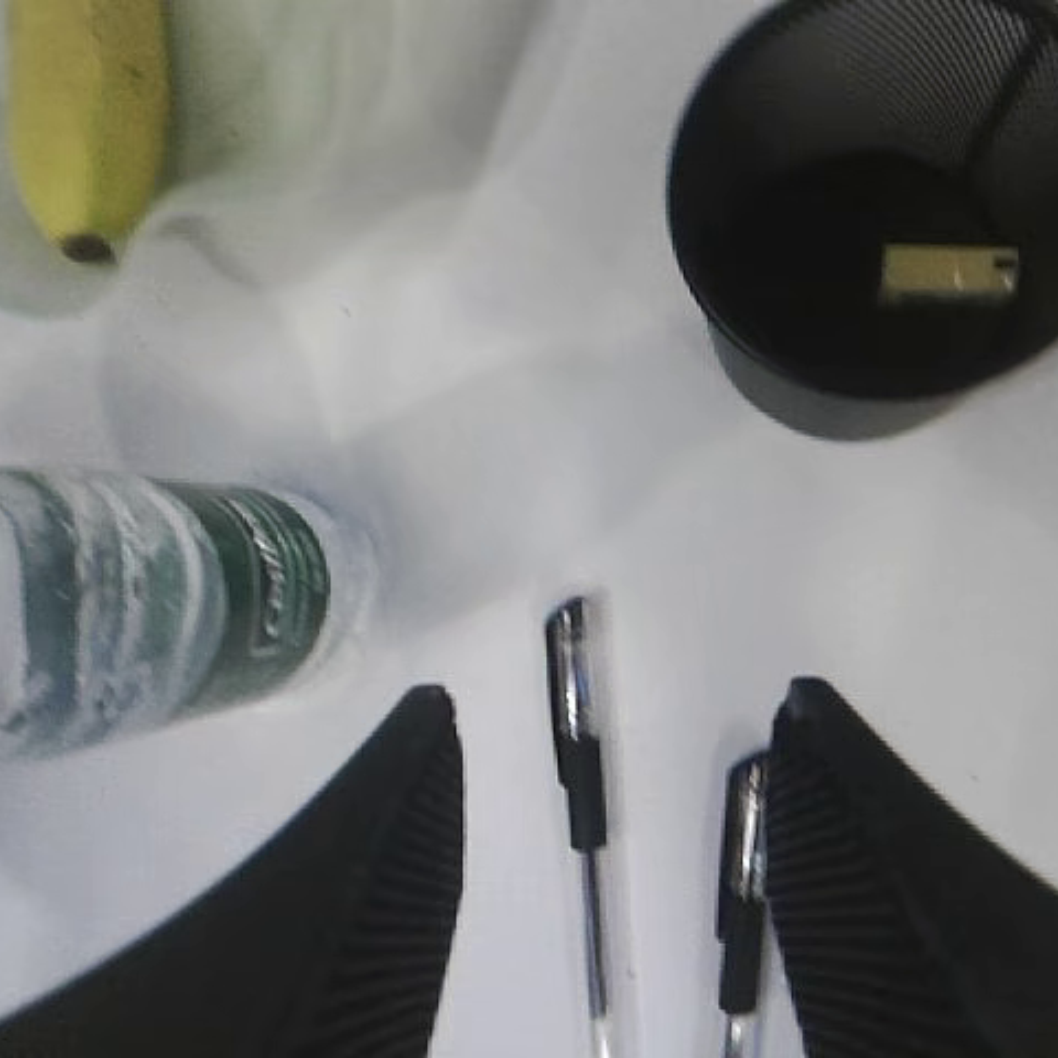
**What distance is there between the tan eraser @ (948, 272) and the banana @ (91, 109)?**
It comes to 22.4 centimeters.

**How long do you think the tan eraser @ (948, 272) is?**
It measures roughly 3.1 centimeters.

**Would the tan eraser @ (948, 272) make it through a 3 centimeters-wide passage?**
yes

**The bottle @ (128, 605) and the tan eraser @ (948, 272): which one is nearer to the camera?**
The bottle, by the look of it.

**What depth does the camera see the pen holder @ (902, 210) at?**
I'd say 28.5 centimeters.

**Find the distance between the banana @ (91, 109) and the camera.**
It's about 28.5 centimeters away.

